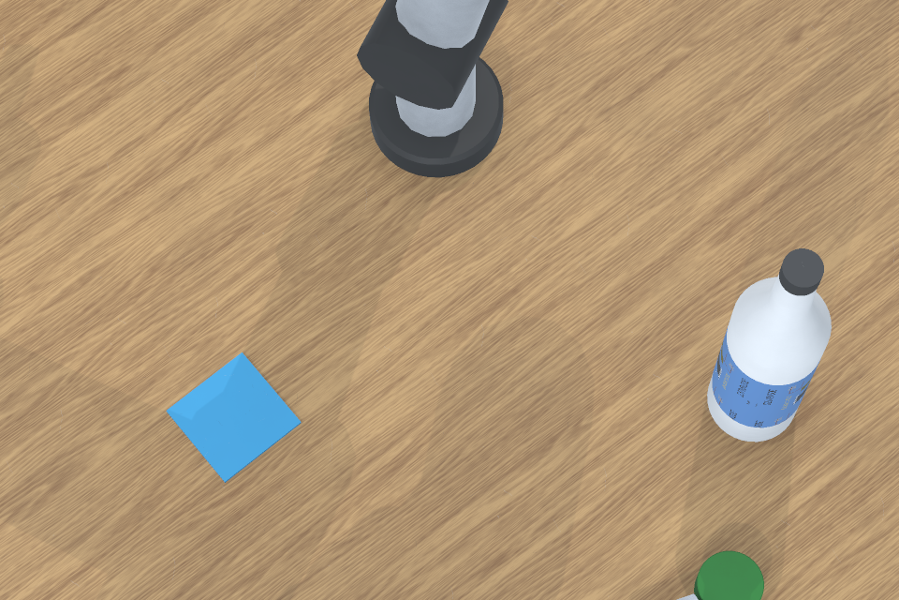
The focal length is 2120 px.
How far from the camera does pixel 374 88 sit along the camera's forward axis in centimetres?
186.0

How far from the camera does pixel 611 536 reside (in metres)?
1.750

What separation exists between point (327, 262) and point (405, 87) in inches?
7.48

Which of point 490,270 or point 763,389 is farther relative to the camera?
point 490,270

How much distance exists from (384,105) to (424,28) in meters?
0.207

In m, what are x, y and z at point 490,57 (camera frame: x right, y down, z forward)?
(0.037, -0.218, 1.908)

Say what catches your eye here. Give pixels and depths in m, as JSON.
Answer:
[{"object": "tile", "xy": [233, 417], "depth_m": 1.788}]

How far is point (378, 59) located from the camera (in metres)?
1.707

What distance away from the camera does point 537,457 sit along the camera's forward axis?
5.822ft

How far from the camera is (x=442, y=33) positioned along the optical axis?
165.3 centimetres

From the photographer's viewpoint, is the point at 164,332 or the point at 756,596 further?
the point at 164,332

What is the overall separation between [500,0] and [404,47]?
10.1 cm

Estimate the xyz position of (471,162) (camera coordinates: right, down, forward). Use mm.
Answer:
(19, -120, 1854)

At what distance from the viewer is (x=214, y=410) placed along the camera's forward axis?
1.790 meters

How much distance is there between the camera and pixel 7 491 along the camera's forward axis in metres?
1.770

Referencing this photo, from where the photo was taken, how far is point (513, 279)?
183.2 cm

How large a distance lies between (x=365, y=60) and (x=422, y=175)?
0.171 meters
